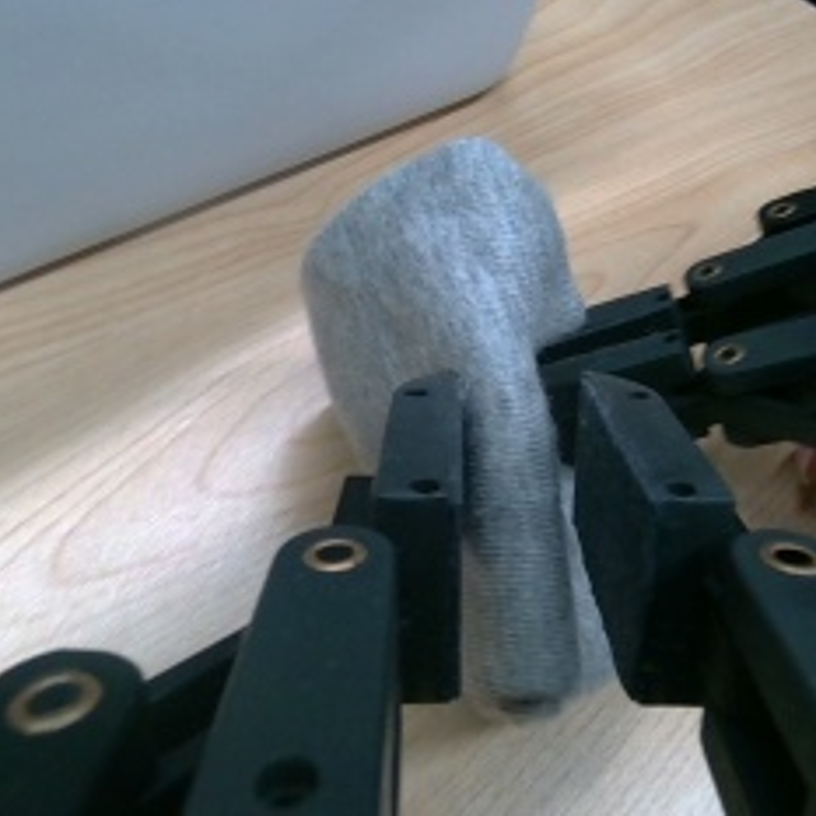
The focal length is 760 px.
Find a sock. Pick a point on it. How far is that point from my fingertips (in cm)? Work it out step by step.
Where the fingertips would meet: at (513, 447), depth ≈ 11.4 cm
Sock: at (450, 274), depth ≈ 11.8 cm
Forward = object depth - fingertip depth = 11.8 - 11.4 = 0.4 cm
Right of the fingertips ≈ -0.9 cm
Down from the fingertips ≈ -2.6 cm
Distance = sqrt(forward^2 + right^2 + down^2) = sqrt(0.4^2 + (-0.9)^2 + (-2.6)^2) = 2.8 cm
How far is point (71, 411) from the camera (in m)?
0.15
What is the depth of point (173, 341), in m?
0.17
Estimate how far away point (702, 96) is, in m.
0.30
